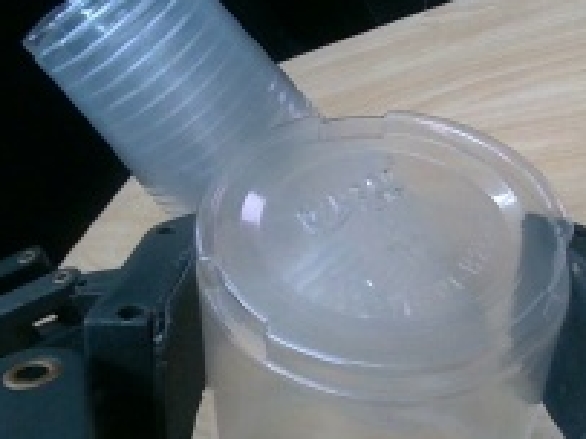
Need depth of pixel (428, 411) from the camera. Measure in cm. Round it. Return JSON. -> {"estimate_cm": 7}
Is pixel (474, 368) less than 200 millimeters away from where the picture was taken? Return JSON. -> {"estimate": true}
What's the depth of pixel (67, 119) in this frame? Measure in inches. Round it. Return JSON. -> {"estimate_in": 46}
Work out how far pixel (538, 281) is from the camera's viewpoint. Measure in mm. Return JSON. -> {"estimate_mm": 79}
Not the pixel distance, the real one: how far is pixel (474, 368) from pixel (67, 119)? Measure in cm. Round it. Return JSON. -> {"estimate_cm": 119}
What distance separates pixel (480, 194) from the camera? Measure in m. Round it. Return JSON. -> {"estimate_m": 0.09}
